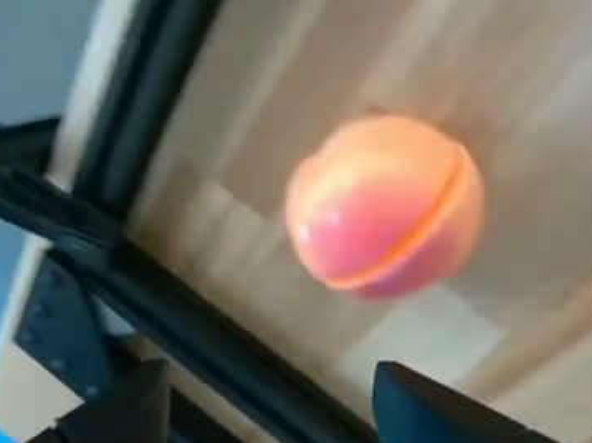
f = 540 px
Query: Which way should the end effector shift to line up with the pink-orange ball, left or right? Reply in plain English.
Result: I'm going with right.
Query: Is the pink-orange ball beyond where the jaws end up after a 1 in advance along their pointing direction?
Result: yes
Query: Homework: given the wrist camera view, must the robot's hand move up or down to point directly at the pink-orange ball? Reply in plain English.
Result: Go up.
